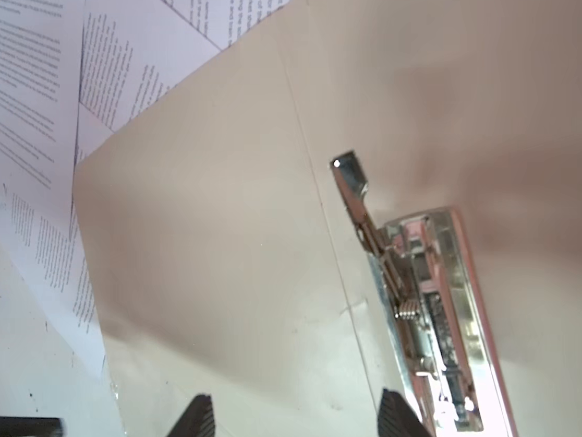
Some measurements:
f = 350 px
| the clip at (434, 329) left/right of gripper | right |
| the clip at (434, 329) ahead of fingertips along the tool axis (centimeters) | 5 |
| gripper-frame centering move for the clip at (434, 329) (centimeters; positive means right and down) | (6, 2) |
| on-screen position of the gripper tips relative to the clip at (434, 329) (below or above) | below |
